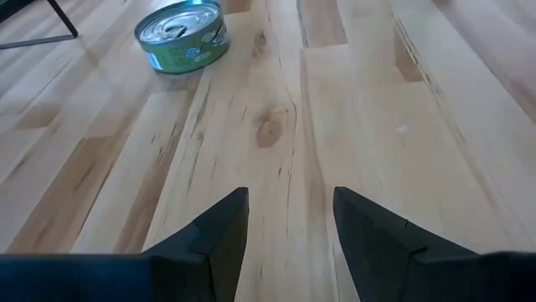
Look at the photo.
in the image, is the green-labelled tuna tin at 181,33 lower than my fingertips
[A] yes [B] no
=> B
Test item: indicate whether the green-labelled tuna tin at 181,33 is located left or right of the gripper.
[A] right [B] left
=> B
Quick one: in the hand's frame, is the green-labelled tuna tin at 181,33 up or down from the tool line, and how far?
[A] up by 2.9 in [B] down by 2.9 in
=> A
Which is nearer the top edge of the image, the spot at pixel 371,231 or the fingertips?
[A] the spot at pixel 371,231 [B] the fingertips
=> B
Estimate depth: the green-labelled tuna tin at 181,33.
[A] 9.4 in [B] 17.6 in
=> A
